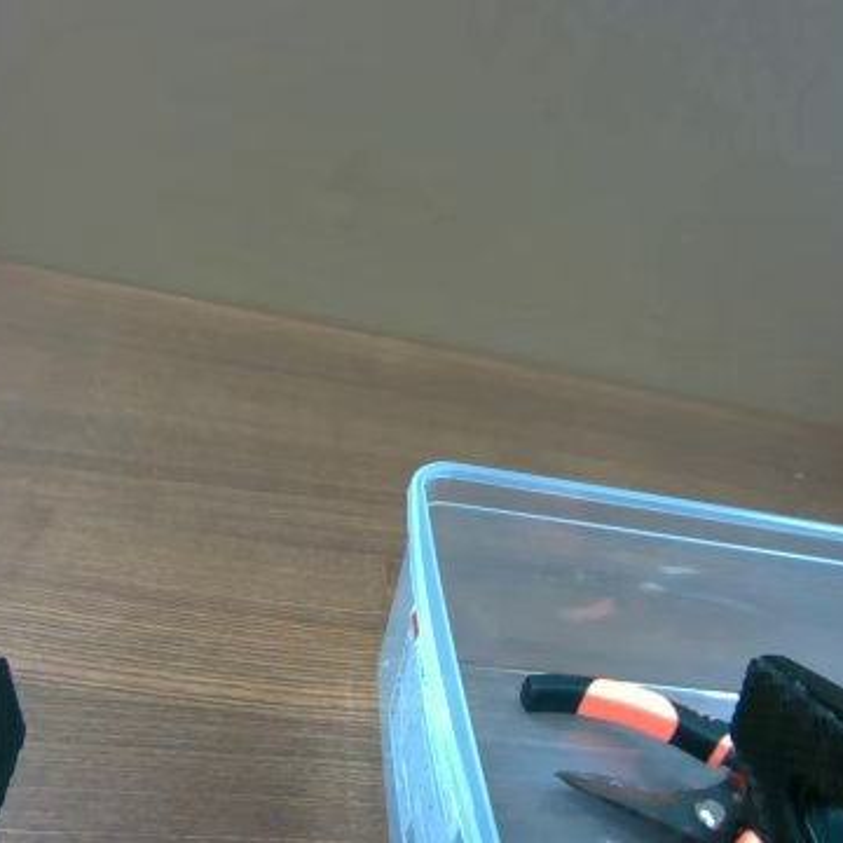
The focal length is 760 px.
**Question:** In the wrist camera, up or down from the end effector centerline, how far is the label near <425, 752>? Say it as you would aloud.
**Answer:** Eleven centimetres down.

